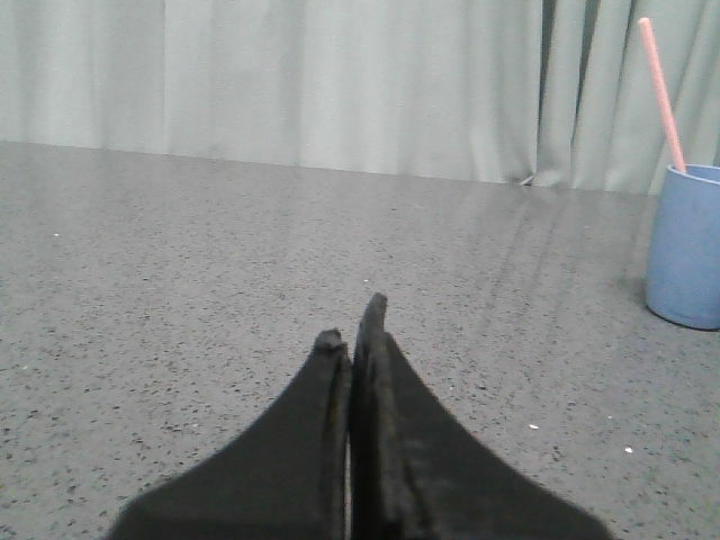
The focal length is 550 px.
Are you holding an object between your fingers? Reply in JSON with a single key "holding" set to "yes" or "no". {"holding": "no"}
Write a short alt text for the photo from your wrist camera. A blue cup with a pink stick in it stands at the right of a speckled grey surface, with a pale curtain behind.
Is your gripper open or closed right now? It looks closed, with the dark fingertips together or nearly so.
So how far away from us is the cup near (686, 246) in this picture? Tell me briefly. Somewhere near 37.4 centimeters.
